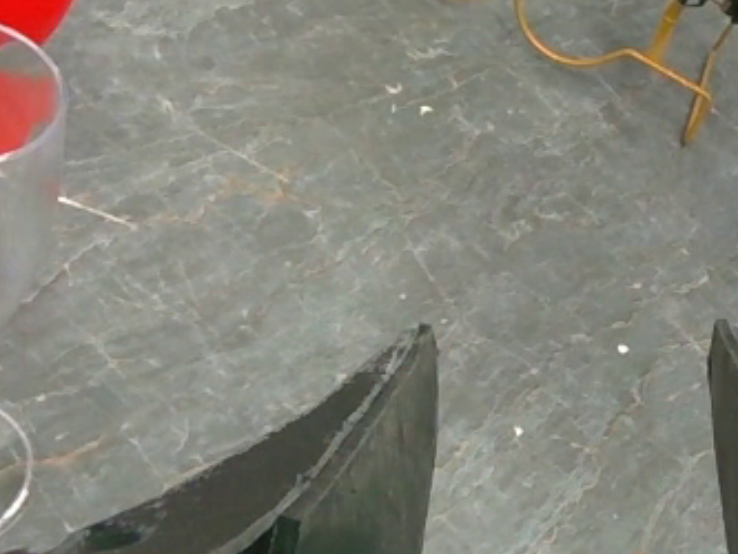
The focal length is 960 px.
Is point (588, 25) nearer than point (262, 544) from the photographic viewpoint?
No

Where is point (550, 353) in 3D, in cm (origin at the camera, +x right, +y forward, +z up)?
(10.4, 54.0, -4.4)

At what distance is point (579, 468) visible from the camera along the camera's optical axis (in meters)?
0.499

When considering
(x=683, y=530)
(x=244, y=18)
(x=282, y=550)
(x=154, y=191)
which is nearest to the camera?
(x=282, y=550)

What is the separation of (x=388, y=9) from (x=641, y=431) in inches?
13.58

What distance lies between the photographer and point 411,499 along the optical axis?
12.3cm

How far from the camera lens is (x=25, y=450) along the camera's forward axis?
0.430 metres

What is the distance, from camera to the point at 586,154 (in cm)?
65.6

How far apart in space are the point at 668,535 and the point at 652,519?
1.1 centimetres

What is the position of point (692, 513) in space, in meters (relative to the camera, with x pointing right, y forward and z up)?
(0.175, 0.502, -0.129)

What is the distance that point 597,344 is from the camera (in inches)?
21.81

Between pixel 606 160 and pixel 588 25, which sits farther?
pixel 588 25

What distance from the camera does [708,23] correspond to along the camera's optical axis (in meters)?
0.823

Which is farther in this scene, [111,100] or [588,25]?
[588,25]

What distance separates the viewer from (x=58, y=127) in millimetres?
263

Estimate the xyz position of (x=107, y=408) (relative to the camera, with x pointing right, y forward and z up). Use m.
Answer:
(-0.108, 0.450, -0.056)

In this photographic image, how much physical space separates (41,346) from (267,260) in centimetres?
11.4

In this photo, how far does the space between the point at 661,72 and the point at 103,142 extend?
1.437 feet

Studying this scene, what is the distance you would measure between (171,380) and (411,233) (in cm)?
16.3

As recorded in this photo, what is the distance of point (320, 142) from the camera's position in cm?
58.5

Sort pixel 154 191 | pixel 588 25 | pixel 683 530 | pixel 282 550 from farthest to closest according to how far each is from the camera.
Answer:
1. pixel 588 25
2. pixel 154 191
3. pixel 683 530
4. pixel 282 550

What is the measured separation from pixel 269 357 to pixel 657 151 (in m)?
0.350

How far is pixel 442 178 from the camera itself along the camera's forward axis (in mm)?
597
